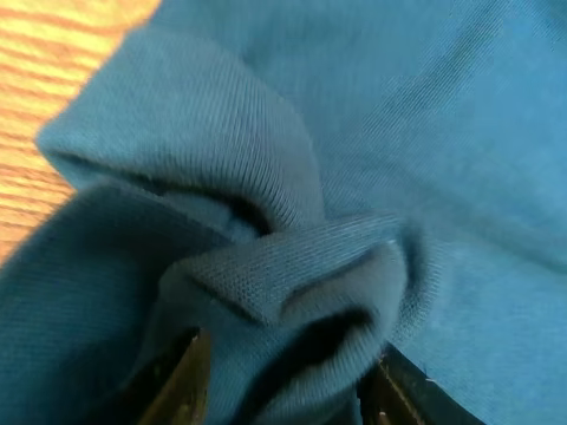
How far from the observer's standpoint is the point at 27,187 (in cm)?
13.4

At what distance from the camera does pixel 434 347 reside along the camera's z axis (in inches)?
5.25

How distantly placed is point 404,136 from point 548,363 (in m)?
0.098

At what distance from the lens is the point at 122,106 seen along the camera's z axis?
11.0 centimetres

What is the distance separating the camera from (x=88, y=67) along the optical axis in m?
0.142

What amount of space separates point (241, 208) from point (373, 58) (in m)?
0.080

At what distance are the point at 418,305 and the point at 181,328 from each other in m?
0.078

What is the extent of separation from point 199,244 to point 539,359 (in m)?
0.128

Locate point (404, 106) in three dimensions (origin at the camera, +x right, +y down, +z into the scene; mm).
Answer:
(46, -40, 145)

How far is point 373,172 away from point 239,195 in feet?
0.177

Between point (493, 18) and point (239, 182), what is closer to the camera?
point (239, 182)

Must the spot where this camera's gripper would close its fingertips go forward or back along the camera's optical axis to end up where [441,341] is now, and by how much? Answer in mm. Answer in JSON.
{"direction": "forward", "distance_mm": 38}

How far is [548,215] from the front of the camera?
0.479 feet

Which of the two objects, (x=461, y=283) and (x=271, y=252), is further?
(x=461, y=283)

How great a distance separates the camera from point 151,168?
0.358 ft

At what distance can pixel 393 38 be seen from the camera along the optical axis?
0.149 m

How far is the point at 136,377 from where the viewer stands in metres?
0.067

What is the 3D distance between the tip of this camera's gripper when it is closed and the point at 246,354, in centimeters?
1.2

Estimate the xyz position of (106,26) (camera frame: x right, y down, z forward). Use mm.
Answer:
(-67, -70, 144)

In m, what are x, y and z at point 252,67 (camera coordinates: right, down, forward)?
(-0.012, -0.054, 0.142)

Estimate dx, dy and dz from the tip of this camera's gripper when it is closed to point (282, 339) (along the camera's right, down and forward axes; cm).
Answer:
(0.0, 0.0, 0.6)

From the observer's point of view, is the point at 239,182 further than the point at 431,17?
No

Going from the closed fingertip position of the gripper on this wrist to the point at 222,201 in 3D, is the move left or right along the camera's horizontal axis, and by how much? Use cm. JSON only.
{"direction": "left", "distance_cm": 1.9}

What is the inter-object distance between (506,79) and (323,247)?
110mm

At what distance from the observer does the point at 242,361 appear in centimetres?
10.2
